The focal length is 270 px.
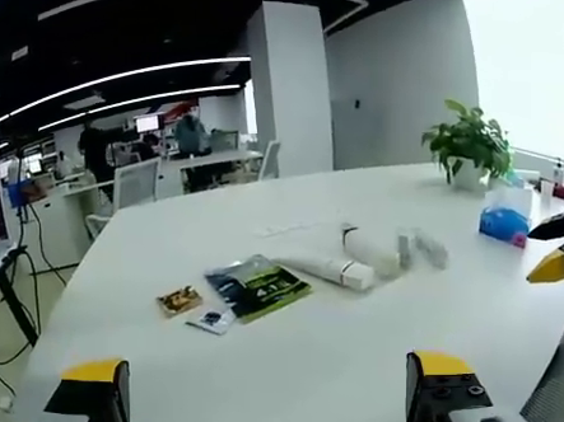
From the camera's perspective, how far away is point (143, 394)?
0.678ft

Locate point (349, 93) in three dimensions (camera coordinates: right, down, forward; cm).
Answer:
(98.4, -171.9, 356.6)

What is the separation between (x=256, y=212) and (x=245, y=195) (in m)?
0.243

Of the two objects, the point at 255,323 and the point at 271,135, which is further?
the point at 271,135

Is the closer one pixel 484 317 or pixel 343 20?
pixel 484 317

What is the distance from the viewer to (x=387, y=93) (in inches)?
114.74

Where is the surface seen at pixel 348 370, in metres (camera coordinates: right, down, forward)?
(0.071, 0.164, 0.238)

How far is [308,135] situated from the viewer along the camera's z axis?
10.199ft

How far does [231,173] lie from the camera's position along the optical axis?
3.721m

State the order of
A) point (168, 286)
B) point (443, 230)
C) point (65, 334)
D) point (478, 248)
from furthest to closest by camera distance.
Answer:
point (443, 230) > point (478, 248) > point (168, 286) > point (65, 334)

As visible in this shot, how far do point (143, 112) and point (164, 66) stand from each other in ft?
4.817

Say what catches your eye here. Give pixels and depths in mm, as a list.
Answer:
- white tube (330,266): 405 mm

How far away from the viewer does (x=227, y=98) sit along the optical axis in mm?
5601

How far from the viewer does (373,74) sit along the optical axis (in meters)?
3.034

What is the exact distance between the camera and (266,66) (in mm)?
2826

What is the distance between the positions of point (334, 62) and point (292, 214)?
3840mm

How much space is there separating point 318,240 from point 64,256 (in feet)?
8.771

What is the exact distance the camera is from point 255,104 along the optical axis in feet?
10.945
